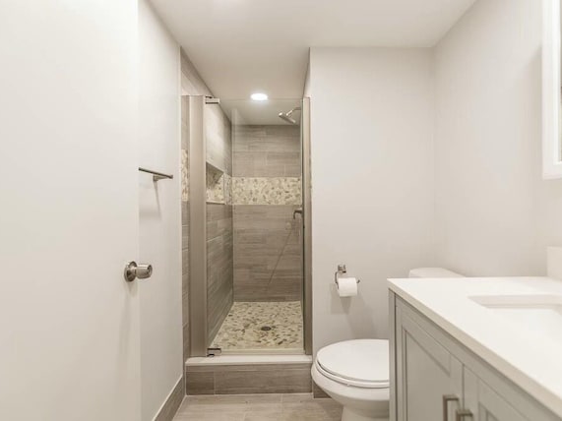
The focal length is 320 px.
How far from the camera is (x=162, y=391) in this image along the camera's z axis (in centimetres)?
173

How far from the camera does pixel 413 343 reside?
91 centimetres

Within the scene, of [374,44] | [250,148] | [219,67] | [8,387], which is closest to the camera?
[8,387]

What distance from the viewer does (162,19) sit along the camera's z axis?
175cm

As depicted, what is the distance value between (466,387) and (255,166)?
2578 millimetres

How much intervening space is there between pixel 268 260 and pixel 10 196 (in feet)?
8.18

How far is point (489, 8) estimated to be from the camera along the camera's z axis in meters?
1.48

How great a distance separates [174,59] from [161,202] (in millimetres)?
891

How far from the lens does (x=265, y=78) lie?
2.56 metres

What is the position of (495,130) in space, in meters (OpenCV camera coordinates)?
(0.98, -0.37, 1.43)

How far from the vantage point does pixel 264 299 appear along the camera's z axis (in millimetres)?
3084

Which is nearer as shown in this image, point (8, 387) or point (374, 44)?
point (8, 387)

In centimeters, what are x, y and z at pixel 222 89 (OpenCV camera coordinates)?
(-50, -105, 280)

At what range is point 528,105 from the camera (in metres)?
1.24

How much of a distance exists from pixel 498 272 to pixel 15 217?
171 centimetres

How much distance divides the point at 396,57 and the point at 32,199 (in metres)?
2.09

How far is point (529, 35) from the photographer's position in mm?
1229

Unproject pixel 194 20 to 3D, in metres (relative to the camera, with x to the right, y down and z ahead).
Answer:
(-0.47, -1.04, 1.76)

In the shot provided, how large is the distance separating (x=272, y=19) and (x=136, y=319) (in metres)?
1.62

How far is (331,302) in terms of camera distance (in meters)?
2.03

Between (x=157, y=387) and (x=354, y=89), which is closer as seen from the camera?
(x=157, y=387)

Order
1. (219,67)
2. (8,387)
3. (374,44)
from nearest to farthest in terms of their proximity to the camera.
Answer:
(8,387) → (374,44) → (219,67)

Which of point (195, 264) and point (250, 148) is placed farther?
point (250, 148)
